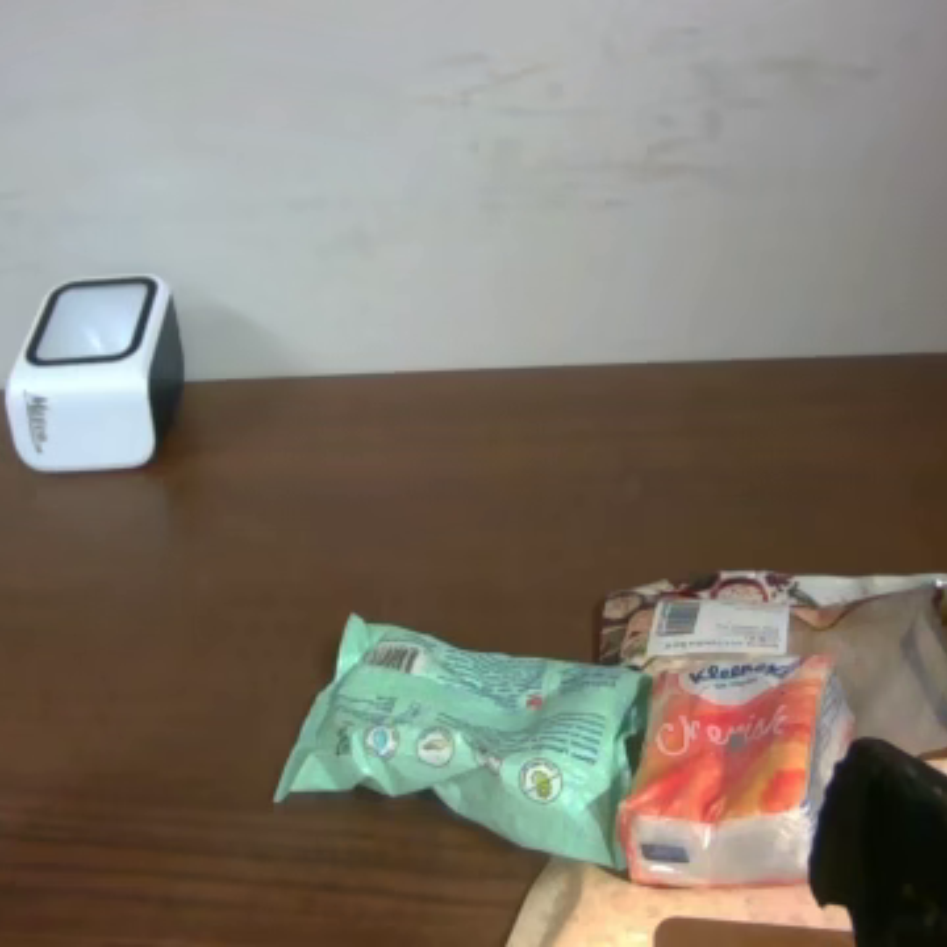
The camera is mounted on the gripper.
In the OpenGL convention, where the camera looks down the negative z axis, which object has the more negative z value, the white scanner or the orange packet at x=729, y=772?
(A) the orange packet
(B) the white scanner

(B) the white scanner

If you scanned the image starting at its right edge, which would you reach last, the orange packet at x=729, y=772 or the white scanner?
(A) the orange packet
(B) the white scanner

(B) the white scanner

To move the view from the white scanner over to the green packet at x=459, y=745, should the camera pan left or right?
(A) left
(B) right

(B) right

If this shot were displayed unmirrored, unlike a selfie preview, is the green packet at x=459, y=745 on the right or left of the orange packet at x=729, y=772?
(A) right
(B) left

(B) left

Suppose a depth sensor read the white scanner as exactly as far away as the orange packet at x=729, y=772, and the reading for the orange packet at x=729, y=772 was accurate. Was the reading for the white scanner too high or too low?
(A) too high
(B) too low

(B) too low

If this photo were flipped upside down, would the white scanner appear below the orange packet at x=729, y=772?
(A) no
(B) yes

(B) yes

